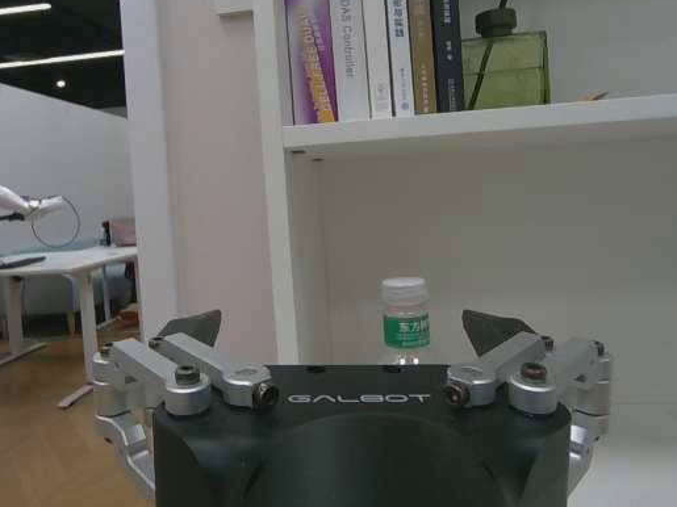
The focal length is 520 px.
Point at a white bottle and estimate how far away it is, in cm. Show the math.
Location: (405, 319)
Edges: (383, 321), (429, 319)
Size in pixels = sqrt((429 - 383)^2 + (321 - 319)^2) = 46 px
Physical size: about 4.0 cm
Distance = focal length * physical size / size in pixels = 520 * 4.0 / 46 = 45.2 cm
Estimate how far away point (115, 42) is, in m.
6.15
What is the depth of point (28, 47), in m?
6.50
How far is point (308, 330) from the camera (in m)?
0.50
